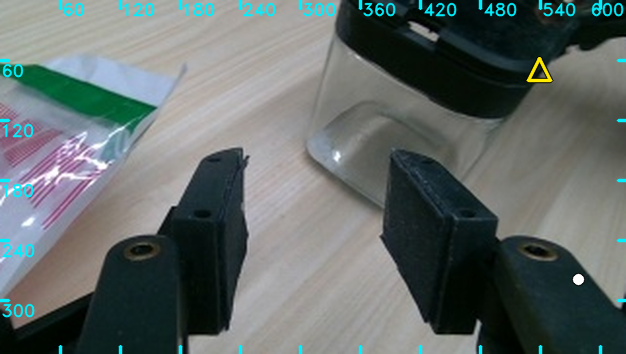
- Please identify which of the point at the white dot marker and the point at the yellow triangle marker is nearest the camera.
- Pretty sure it's the point at the white dot marker.
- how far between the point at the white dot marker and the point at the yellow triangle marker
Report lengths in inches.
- It's about 3.4 inches.
